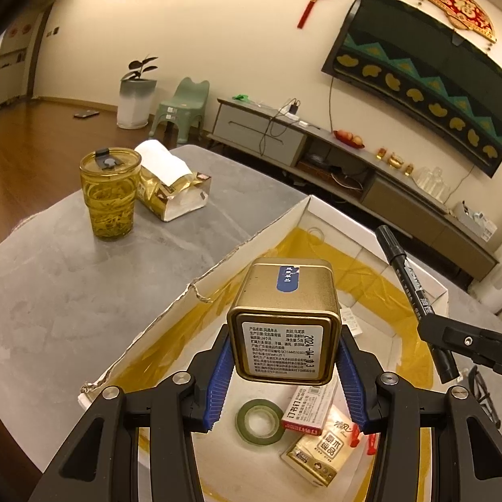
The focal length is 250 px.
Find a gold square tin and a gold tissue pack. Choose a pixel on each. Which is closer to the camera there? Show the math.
Gold square tin: at (286, 309), depth ≈ 9.6 cm
Gold tissue pack: at (174, 188), depth ≈ 33.1 cm
Compare the depths: 9.6 < 33.1
Closer: gold square tin
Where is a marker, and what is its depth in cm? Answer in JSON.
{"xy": [411, 289], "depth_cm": 15.9}
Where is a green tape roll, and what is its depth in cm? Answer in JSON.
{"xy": [259, 421], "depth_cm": 20.3}
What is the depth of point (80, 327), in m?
0.195
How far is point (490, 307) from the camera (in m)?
1.479
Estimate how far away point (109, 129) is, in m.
1.550
